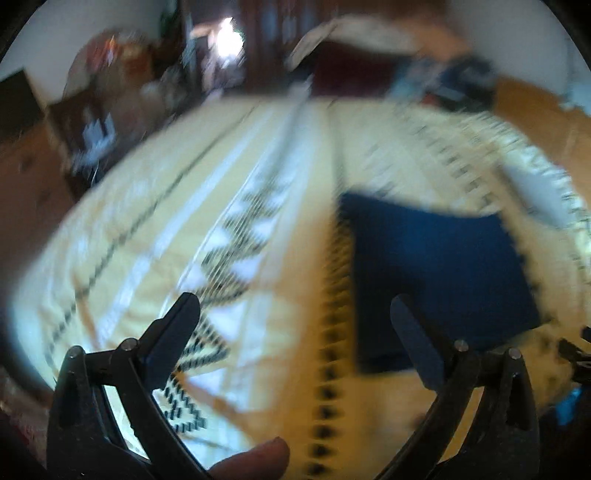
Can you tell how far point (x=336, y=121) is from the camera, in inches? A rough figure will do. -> roughly 31 in
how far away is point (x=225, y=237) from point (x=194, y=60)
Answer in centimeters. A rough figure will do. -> roughly 221 cm
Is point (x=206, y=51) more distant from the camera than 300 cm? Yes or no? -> no
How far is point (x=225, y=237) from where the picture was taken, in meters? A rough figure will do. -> roughly 0.32 m
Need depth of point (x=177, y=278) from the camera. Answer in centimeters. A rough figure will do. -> roughly 26 cm
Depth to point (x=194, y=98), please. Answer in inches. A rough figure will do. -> roughly 69 in
